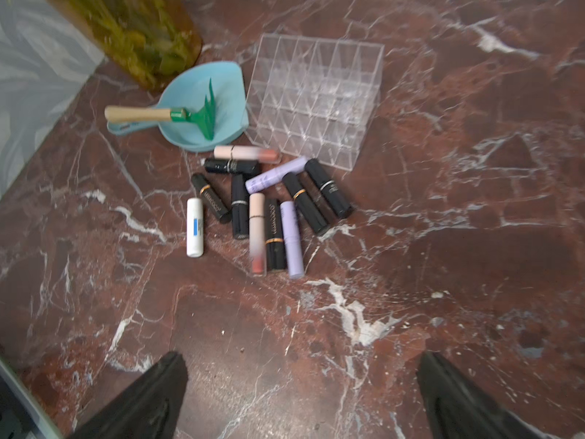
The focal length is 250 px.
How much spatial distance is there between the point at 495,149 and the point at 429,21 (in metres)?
0.198

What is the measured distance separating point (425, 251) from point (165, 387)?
0.239 metres

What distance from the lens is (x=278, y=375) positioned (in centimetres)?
24.6

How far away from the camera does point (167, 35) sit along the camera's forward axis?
1.344 feet

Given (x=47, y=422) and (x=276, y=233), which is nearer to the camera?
(x=276, y=233)

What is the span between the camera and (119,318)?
31.8 cm

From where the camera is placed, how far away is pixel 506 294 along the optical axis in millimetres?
214

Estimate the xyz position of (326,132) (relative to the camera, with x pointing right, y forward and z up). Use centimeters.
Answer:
(4.2, 30.5, 10.0)

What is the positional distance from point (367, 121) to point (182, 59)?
329mm

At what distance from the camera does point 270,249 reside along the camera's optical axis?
0.895 ft

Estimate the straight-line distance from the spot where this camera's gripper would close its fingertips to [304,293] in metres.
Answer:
0.171

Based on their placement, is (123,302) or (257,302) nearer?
(257,302)

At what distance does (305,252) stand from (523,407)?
0.218m

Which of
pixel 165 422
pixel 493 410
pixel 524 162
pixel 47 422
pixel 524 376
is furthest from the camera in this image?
pixel 47 422

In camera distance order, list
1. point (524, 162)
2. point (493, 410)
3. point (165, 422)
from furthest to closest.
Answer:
point (524, 162), point (165, 422), point (493, 410)

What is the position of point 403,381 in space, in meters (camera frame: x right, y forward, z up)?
(0.099, 0.215, -0.135)

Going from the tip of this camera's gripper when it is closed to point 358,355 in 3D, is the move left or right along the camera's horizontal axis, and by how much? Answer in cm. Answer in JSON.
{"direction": "right", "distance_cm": 5.9}

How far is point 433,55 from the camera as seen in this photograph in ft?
1.020

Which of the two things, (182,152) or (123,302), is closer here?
(123,302)

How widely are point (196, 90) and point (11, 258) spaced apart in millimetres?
387

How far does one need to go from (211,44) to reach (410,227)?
442mm

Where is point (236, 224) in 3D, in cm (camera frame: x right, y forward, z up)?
(-6.7, 29.5, -0.6)

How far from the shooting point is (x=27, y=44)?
0.483 m

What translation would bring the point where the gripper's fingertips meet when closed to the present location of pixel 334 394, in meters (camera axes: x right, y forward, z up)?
(0.035, 0.133, -0.101)

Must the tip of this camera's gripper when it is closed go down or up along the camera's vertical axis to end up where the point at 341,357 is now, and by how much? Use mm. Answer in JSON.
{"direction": "down", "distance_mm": 73}

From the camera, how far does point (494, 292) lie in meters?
0.217

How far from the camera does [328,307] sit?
0.253m
